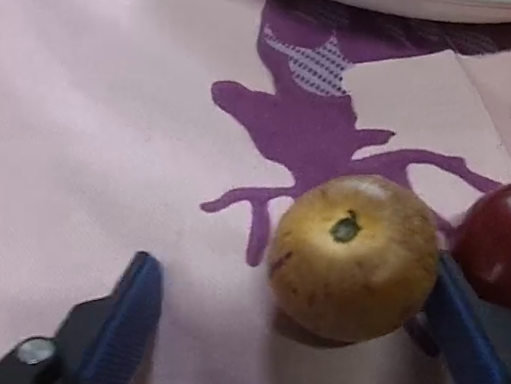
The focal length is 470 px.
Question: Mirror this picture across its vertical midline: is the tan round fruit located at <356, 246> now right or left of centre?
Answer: left

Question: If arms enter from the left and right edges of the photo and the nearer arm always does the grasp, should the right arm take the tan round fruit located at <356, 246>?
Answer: yes

